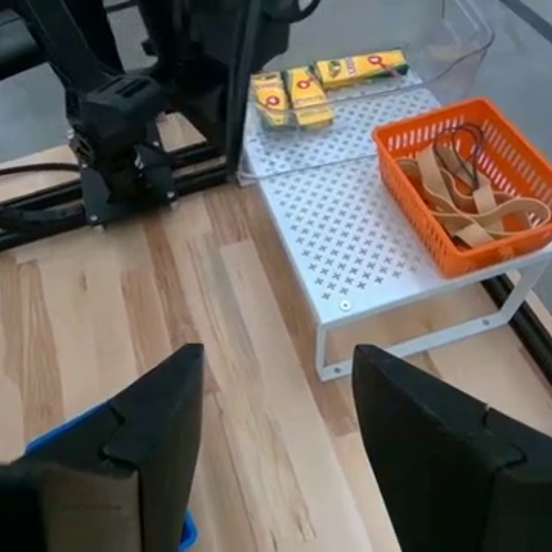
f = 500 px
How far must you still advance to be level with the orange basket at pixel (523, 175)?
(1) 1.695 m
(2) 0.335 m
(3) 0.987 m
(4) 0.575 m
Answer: 2
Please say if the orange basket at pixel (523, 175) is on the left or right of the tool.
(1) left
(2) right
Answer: 2
